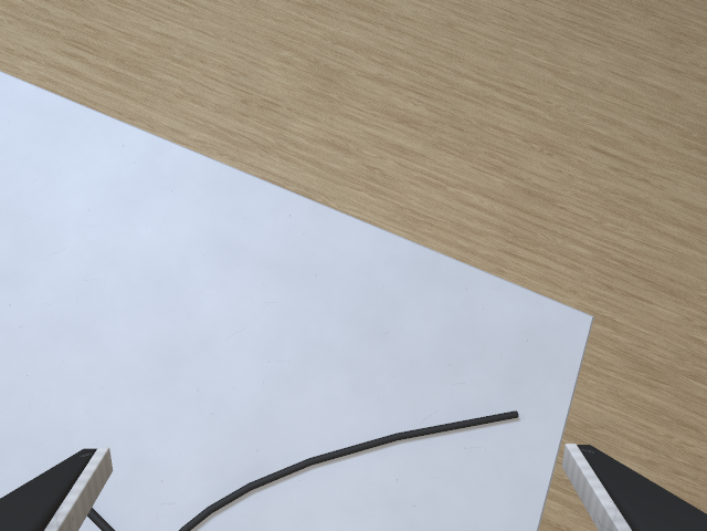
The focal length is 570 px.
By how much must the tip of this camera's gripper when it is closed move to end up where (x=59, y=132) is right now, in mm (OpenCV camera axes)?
(-247, -151, 371)

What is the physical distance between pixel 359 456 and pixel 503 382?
122 millimetres

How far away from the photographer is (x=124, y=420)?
0.40 metres

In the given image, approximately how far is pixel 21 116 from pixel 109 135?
3.05 inches

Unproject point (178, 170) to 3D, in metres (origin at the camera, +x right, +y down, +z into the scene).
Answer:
(-0.147, -0.079, 0.478)

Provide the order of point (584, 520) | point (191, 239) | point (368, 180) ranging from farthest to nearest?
point (368, 180)
point (584, 520)
point (191, 239)

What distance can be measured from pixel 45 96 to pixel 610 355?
4.286 feet

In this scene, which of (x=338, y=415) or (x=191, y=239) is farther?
(x=191, y=239)

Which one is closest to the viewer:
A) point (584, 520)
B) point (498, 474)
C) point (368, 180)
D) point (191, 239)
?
point (498, 474)

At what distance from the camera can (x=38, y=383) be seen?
0.41 m

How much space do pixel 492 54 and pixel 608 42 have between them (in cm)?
38.2

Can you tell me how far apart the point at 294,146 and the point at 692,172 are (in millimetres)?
1118

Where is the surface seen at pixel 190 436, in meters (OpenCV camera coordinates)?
(-0.114, 0.120, 0.399)

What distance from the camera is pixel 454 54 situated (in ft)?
5.58

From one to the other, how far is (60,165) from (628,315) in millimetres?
1346

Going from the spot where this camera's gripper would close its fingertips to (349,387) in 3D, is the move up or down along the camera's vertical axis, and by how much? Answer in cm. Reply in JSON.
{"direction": "down", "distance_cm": 5.2}

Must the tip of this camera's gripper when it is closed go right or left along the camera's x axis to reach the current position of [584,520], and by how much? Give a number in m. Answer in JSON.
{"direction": "right", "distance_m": 0.504}

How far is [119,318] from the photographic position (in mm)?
427

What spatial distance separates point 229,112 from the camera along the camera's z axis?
156.0 cm

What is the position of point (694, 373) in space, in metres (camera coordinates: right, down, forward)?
(0.826, 0.261, 1.379)

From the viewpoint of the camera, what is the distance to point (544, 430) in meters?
0.42

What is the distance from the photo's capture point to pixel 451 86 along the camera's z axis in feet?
5.42

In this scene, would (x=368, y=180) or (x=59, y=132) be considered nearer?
(x=59, y=132)

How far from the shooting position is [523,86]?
1674mm

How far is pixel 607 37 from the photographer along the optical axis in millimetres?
1774

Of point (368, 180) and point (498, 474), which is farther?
point (368, 180)

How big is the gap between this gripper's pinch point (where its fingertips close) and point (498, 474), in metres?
0.33
